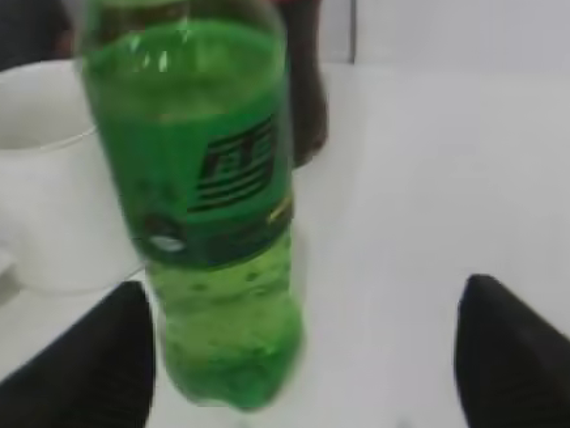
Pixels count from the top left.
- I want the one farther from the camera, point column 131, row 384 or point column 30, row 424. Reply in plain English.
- Point column 131, row 384 is farther.
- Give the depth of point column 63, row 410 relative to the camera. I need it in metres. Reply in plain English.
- Estimated at 0.08 m.
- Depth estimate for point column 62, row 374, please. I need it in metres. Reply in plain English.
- Depth: 0.09 m.
